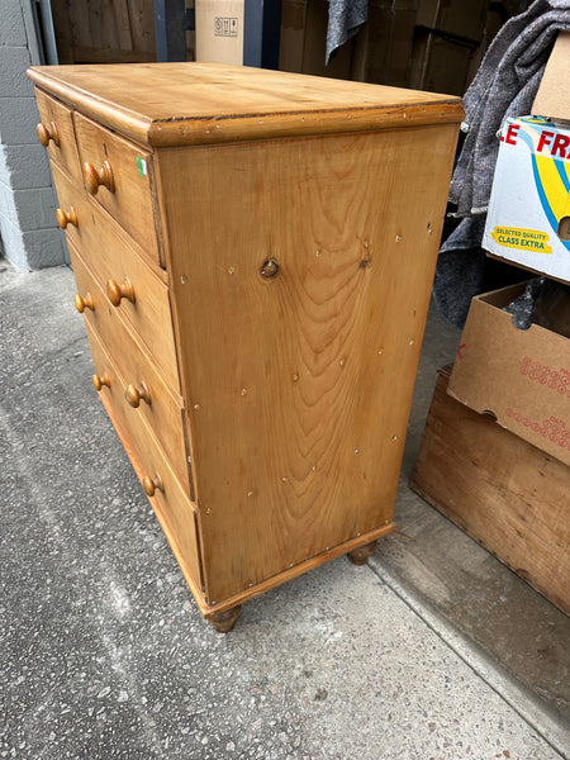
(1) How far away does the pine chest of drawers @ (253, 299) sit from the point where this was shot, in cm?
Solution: 124.5 centimetres
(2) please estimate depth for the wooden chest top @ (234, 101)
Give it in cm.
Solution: 117.5 centimetres
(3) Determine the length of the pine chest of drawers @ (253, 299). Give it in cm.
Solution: 96.5 centimetres
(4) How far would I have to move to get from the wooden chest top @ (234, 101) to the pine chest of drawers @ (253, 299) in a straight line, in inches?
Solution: 12.9 inches
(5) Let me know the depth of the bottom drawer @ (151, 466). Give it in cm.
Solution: 175.7 centimetres
